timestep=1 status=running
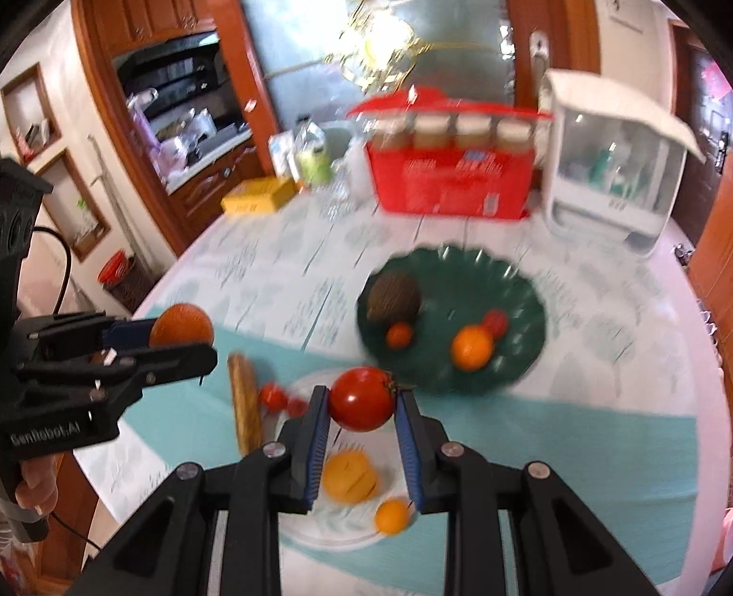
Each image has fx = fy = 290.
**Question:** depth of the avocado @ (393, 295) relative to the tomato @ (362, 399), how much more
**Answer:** 22.8 cm

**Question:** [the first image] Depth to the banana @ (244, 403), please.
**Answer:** 28.1 cm

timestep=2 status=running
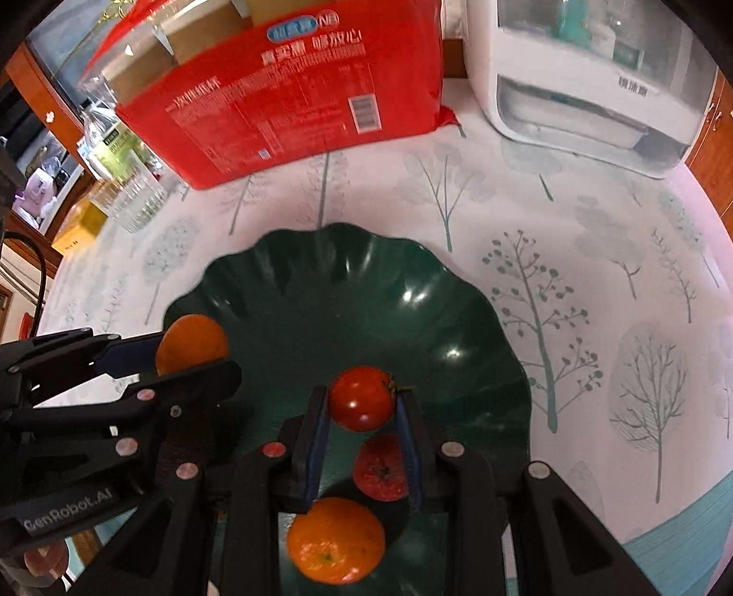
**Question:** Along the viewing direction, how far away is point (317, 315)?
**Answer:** 16.9 cm

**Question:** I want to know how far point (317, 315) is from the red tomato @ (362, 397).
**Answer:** 7.3 cm

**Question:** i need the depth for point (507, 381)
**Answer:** 11.9 cm

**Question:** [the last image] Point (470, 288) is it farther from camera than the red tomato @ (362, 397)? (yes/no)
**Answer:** yes

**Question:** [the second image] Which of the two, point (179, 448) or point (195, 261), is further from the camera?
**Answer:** point (195, 261)

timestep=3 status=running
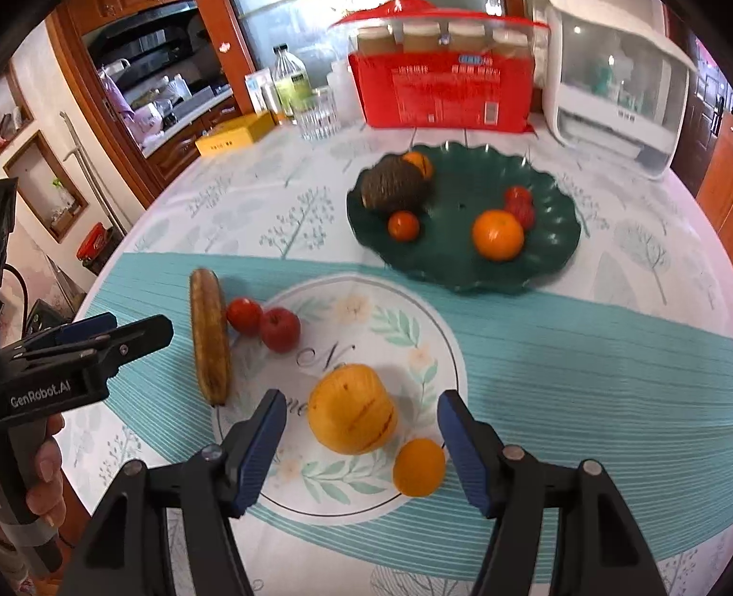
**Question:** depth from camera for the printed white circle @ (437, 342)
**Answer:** 21.2 cm

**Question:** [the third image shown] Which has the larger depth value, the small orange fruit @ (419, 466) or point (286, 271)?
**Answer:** point (286, 271)

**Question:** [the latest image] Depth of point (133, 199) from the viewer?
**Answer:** 102.4 cm

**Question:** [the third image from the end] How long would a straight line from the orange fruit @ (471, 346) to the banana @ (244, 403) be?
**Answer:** 25.2 cm

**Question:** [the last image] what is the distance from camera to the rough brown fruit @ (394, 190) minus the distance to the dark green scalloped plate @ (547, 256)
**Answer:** 3.6 cm

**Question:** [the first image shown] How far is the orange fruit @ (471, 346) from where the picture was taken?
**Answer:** 29.1 cm

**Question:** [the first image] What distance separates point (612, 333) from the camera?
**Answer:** 29.6 cm

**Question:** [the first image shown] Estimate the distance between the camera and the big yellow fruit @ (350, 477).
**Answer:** 20.9 cm

